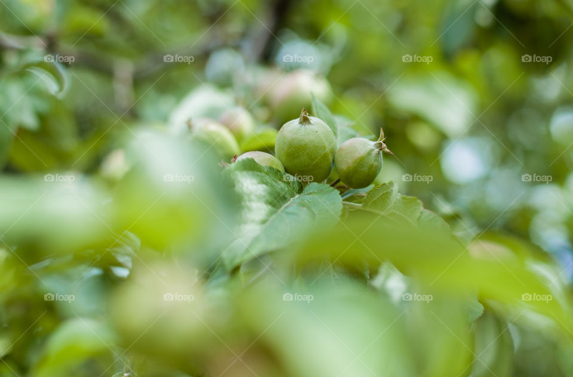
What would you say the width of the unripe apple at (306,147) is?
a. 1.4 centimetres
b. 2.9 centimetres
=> b.
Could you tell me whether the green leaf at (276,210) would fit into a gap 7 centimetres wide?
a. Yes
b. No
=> a.
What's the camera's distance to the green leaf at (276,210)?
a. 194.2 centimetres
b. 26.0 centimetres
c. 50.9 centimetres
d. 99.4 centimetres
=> b.
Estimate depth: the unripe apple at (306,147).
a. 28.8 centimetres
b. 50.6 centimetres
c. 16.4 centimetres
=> a.
